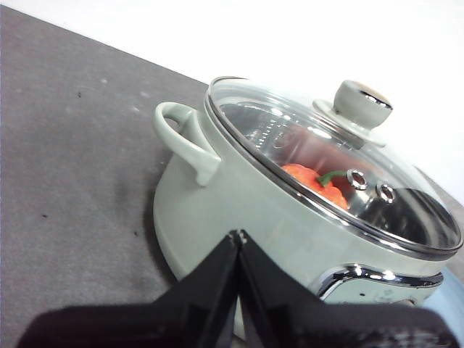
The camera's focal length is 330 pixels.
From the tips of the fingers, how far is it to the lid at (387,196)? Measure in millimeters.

230

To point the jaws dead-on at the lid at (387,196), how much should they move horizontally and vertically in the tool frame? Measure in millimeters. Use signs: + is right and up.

[142, -57]

